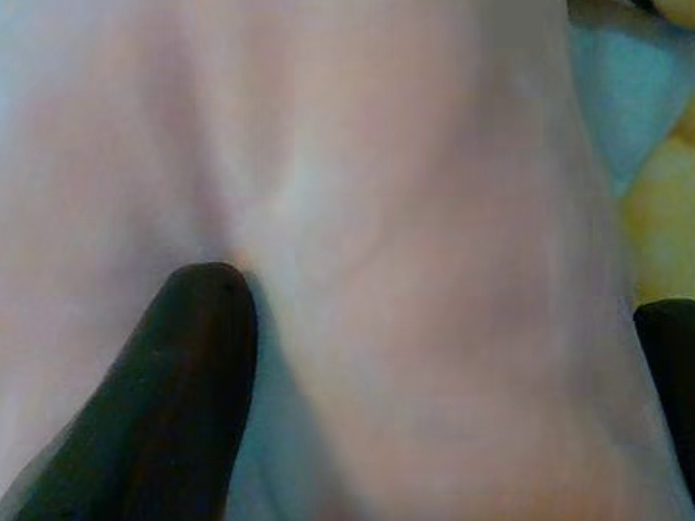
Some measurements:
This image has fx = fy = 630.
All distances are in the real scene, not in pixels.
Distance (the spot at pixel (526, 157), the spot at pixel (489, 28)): 2 cm
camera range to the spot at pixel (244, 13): 9 cm
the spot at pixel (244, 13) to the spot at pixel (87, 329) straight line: 5 cm
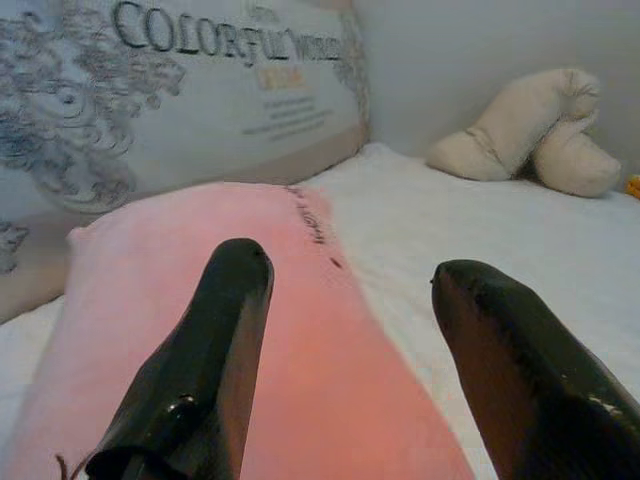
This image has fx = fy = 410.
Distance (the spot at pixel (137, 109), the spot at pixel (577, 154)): 93 cm
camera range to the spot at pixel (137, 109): 53 cm
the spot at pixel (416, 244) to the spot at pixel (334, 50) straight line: 62 cm
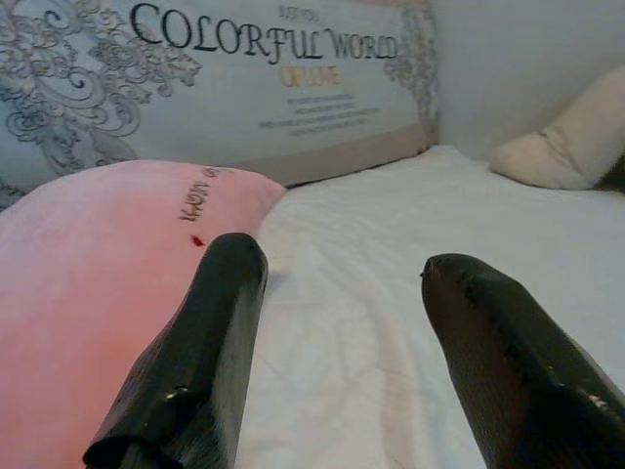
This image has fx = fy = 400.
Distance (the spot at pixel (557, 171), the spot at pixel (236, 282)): 95 cm
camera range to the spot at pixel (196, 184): 37 cm
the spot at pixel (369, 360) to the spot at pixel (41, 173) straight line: 45 cm
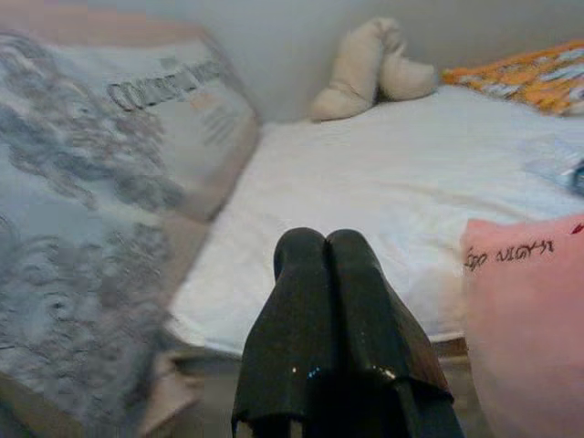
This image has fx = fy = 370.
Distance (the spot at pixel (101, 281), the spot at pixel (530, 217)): 56 cm
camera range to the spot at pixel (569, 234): 29 cm
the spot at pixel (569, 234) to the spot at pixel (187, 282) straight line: 48 cm
